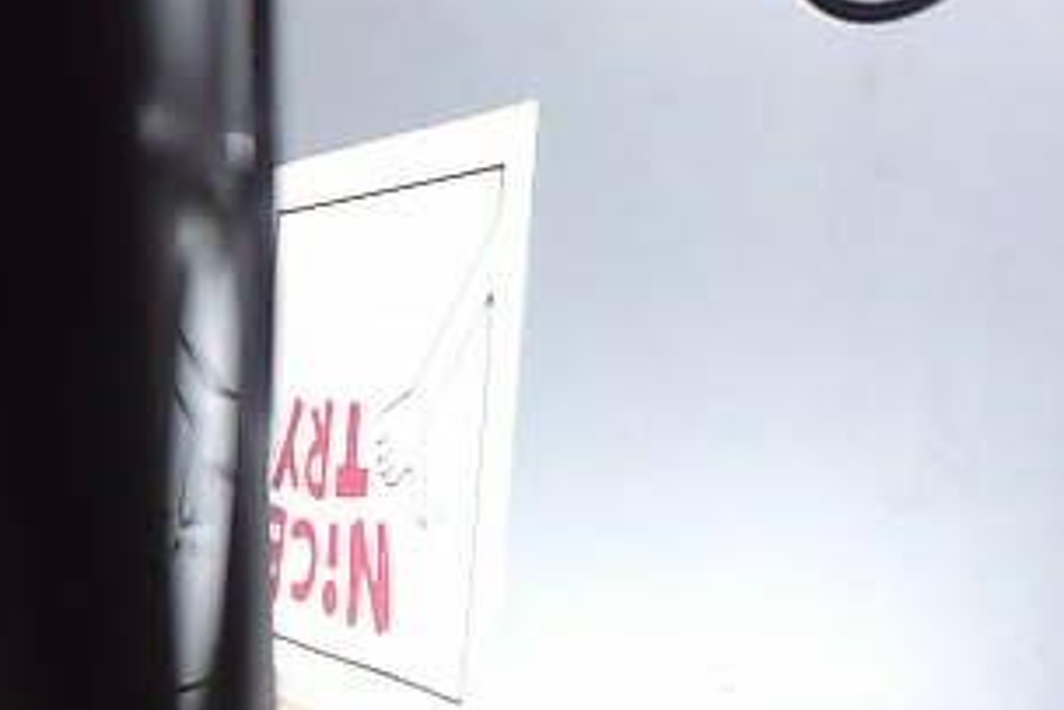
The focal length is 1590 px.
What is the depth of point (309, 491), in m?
0.272
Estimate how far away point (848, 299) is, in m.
0.164
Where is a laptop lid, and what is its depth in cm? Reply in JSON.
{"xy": [876, 449], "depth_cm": 15.9}
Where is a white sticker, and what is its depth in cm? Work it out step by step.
Position in the image: (404, 414)
Edge pixels: (369, 669), (412, 136)
Size in the image = sqrt((412 - 369)^2 + (669 - 136)^2) = 535 px
Actual size: about 8.4 cm
Distance = focal length * actual size / size in the image = 1590 * 8.4 / 535 = 25.0 cm
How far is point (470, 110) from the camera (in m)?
0.234
